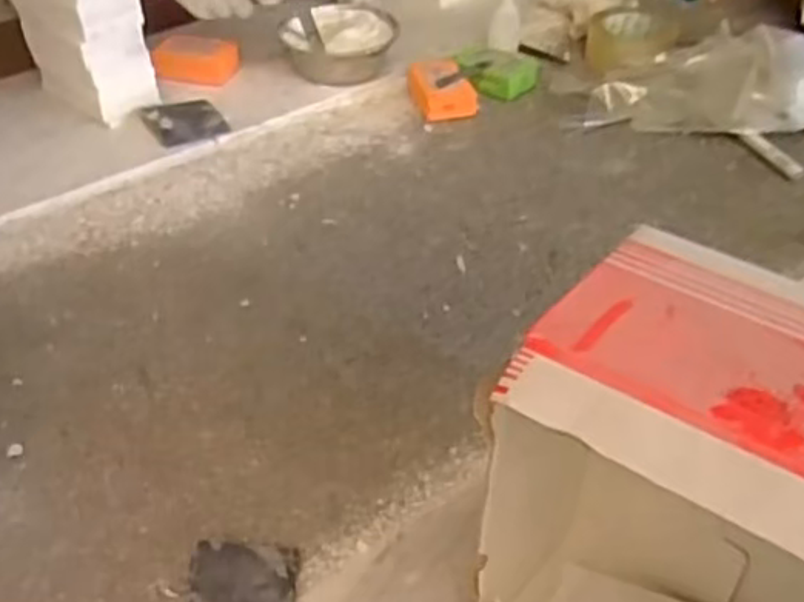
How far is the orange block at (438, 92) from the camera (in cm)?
107.3
